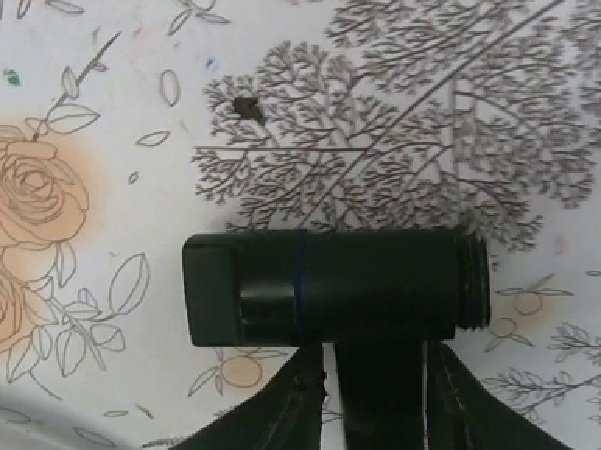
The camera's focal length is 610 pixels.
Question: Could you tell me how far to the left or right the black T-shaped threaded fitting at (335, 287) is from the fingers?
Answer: Left by 8mm

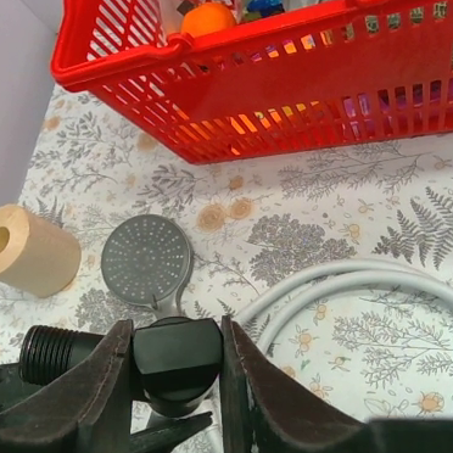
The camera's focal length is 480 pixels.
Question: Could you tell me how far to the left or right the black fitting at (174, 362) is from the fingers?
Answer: Left by 1mm

